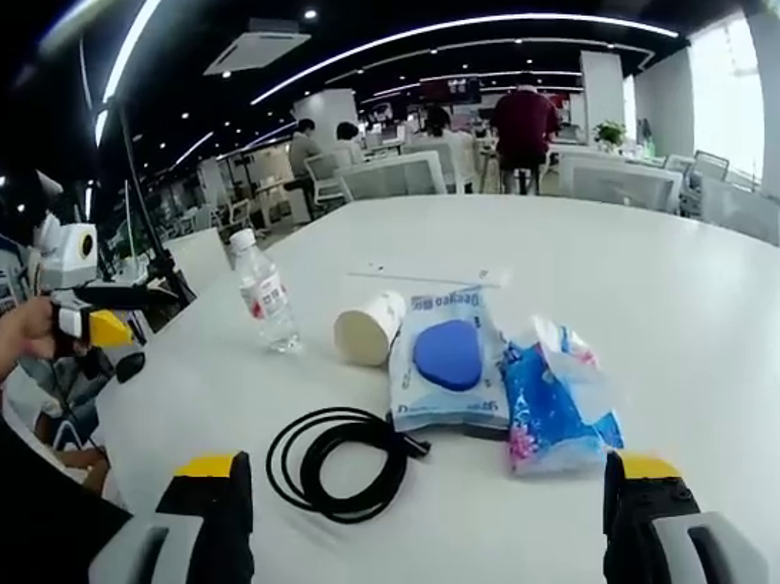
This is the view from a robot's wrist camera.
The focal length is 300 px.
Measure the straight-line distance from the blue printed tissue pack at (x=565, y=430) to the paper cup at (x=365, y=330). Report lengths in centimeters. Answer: 23.3cm
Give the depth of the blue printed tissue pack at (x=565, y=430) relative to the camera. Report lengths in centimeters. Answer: 19.8cm
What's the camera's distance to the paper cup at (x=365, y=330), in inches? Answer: 13.3in
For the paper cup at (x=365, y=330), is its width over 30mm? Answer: yes
